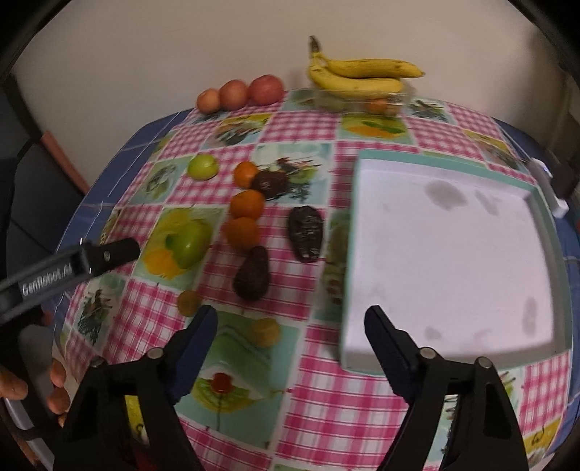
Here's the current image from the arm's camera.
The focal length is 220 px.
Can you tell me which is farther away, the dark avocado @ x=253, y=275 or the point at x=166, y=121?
the point at x=166, y=121
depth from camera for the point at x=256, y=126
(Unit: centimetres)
35.2 cm
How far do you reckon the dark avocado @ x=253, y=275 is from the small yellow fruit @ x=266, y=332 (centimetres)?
4.8 cm
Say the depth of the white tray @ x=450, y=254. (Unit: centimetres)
17.9 cm
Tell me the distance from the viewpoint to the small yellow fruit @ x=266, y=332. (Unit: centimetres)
16.7 cm
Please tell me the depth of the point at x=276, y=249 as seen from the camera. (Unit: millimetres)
225 mm
